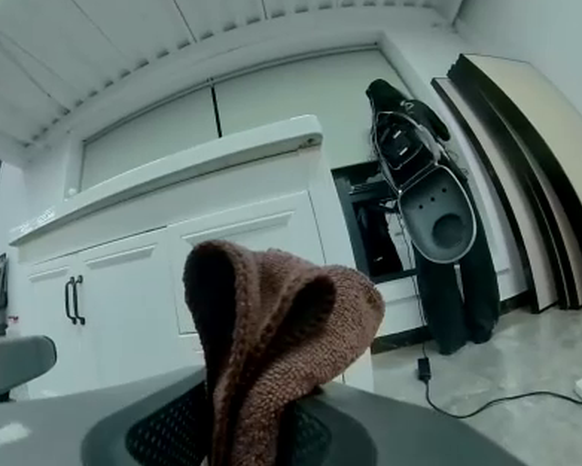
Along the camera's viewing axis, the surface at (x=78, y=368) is 0.34 m out.
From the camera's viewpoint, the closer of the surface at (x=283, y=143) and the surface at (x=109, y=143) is the surface at (x=283, y=143).
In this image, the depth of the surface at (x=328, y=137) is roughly 1.81 m.
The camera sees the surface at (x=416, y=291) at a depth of 1.30 m.
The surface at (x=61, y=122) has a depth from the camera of 1.82 m.
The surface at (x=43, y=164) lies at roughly 1.78 m from the camera.
